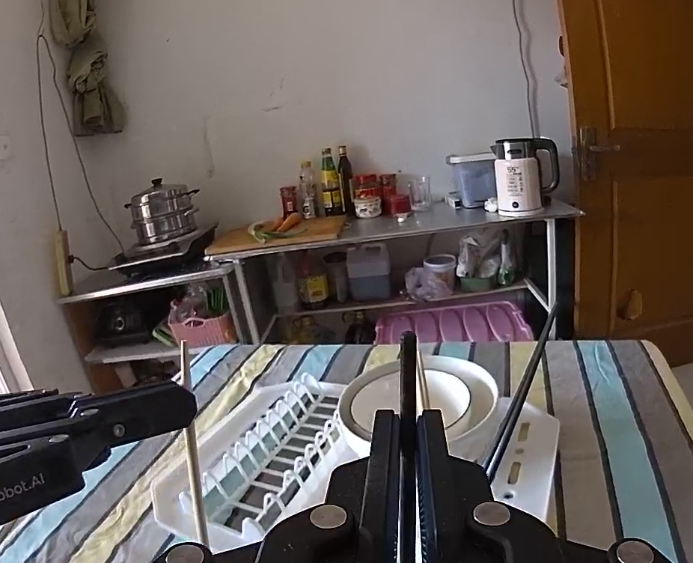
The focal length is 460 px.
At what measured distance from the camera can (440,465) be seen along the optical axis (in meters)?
0.089

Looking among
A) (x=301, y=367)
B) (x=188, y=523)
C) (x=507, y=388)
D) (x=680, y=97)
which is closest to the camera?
(x=188, y=523)

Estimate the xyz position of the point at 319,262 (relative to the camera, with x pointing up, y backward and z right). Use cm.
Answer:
(7.3, -176.6, -10.5)

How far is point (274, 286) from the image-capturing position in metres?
1.760

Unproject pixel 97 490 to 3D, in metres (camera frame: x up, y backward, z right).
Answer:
(-0.245, -0.464, -0.313)

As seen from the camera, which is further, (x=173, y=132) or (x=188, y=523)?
(x=173, y=132)

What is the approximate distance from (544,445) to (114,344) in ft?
5.449

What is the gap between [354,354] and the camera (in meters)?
0.694

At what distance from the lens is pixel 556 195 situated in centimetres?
146.6

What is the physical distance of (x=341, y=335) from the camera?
1872 millimetres

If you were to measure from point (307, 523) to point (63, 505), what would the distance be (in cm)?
54.6

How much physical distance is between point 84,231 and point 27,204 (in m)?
0.344

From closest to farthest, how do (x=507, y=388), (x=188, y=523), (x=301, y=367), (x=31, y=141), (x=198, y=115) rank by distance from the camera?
(x=188, y=523), (x=507, y=388), (x=301, y=367), (x=31, y=141), (x=198, y=115)

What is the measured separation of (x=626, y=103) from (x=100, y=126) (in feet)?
6.609

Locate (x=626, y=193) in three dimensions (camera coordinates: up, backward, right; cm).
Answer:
(31.9, -135.9, 94.8)

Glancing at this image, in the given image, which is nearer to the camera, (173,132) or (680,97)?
(680,97)

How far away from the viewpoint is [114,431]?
15.6 cm

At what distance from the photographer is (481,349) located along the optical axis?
644 mm

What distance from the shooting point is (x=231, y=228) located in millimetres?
1873

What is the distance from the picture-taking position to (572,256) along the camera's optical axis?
148.2cm

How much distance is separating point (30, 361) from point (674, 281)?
93.86 inches

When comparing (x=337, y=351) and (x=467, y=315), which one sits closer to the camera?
(x=337, y=351)

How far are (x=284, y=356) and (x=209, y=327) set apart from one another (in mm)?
835
